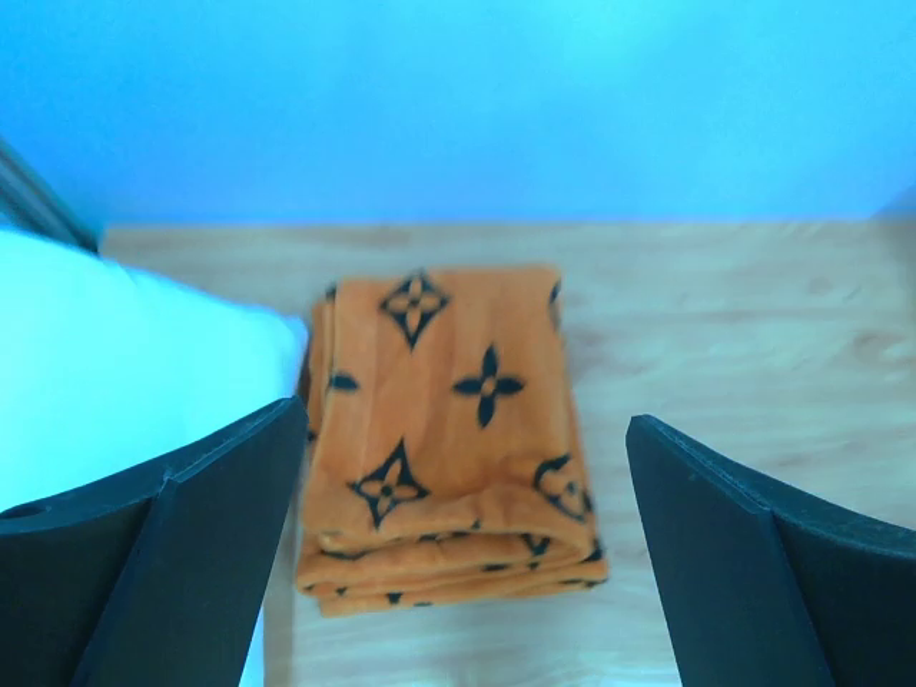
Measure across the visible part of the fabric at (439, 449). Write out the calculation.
True size ~ 25.0 cm
Endpoints: (421, 272), (455, 601)
Size in pixels = sqrt((455 - 421)**2 + (601 - 272)**2) = 331 px
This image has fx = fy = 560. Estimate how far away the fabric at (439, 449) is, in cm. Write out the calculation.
Distance from the camera = focal length * true size / size in pixels = 560 * 25.0 / 331 = 42.3 cm
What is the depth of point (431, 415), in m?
0.416
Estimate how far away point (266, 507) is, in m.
0.123
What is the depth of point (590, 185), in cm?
53.0
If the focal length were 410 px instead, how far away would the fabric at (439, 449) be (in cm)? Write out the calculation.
Distance from the camera = focal length * true size / size in pixels = 410 * 25.0 / 331 = 31.0 cm
